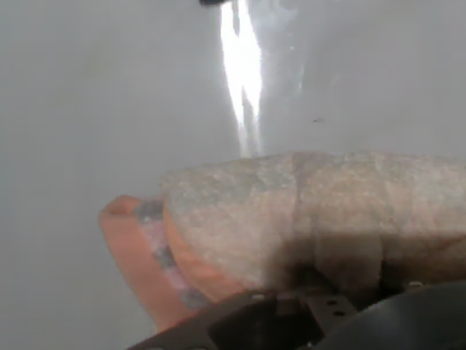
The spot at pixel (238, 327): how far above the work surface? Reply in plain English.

The spot at pixel (238, 327) is 146 millimeters above the work surface.

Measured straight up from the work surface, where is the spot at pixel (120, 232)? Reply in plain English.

The spot at pixel (120, 232) is 90 millimeters above the work surface.

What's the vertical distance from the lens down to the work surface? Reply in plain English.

The lens's height over the work surface is 264 millimeters.

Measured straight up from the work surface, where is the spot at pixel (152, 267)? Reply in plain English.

Relative to the work surface, the height of the spot at pixel (152, 267) is 94 millimeters.

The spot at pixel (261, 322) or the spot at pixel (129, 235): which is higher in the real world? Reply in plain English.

The one that's higher is the spot at pixel (261, 322).

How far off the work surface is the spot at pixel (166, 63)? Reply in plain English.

Measured up from the work surface, the spot at pixel (166, 63) is at 0 millimeters.

